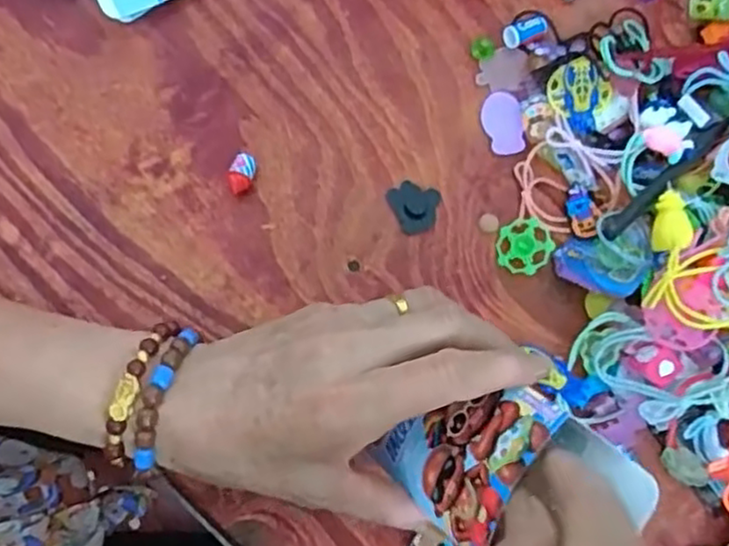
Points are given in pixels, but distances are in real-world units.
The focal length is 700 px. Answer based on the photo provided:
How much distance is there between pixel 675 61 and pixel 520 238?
0.422 ft

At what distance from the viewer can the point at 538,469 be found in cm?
24.1

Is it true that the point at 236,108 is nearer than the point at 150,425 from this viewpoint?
No

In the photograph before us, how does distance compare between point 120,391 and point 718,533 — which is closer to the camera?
point 120,391

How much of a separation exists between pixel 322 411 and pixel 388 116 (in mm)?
198

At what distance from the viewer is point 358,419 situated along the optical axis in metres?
0.255

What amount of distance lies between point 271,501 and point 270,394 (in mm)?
105

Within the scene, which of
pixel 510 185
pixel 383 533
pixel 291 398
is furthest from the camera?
pixel 510 185

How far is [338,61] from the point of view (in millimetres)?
400

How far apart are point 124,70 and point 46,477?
0.228 m

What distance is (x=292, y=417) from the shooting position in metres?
0.258

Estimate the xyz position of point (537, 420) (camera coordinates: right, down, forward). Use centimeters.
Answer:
(6.2, 5.3, 25.2)

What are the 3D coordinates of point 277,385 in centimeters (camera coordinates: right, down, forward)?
(-3.3, 4.3, 26.7)

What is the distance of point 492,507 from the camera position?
0.248 meters

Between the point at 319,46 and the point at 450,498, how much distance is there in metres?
0.260

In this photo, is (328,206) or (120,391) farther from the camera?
(328,206)

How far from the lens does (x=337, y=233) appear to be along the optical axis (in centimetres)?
37.7

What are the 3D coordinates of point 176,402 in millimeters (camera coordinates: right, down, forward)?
(-74, 51, 276)

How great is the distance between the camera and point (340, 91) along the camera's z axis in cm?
39.6

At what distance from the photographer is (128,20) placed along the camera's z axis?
39.2 centimetres

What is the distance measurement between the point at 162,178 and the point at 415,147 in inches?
5.50

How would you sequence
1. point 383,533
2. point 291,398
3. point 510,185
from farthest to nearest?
point 510,185
point 383,533
point 291,398

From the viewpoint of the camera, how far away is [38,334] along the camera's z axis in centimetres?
29.1
